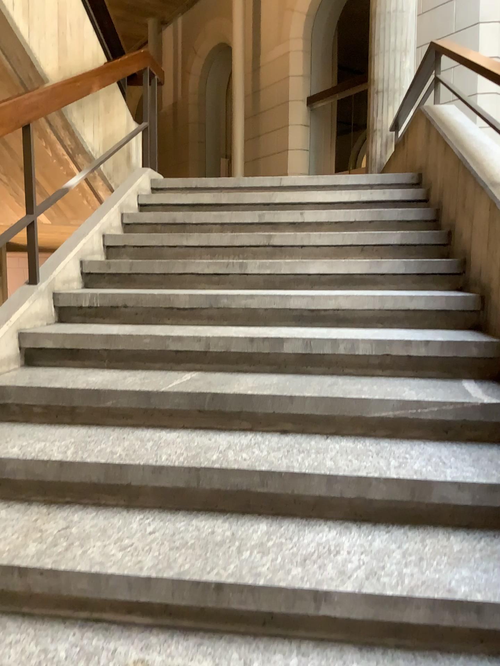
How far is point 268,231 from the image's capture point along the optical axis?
134 inches

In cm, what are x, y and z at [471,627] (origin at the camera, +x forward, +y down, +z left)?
(123, 67, -49)

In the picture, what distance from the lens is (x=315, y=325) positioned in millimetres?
2410

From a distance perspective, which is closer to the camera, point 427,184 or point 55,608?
point 55,608

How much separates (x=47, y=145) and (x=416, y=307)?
2469 mm

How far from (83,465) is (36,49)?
225 cm

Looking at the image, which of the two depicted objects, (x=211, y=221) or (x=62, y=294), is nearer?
(x=62, y=294)

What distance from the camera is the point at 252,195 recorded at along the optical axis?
386 cm

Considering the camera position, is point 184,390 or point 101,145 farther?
point 101,145

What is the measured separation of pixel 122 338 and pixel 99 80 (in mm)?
1463

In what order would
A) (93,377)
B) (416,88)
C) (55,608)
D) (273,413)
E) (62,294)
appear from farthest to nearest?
(416,88) > (62,294) > (93,377) > (273,413) > (55,608)

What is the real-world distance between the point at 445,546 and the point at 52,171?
3.19 meters

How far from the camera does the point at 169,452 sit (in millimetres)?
1729

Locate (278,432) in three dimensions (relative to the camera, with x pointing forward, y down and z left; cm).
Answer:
(189, 36, -10)

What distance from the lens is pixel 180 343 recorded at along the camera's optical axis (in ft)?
7.59

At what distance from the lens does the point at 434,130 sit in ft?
11.1

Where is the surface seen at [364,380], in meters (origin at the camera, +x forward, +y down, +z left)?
(2.06, 0.20, -0.43)

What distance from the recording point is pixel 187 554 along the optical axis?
140 centimetres

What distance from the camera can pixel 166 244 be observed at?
3.32 metres

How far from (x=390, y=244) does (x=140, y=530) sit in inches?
87.0

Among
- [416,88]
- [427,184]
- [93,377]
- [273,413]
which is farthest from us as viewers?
[416,88]

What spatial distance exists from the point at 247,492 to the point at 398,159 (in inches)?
136

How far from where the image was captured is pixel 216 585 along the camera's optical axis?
130 cm
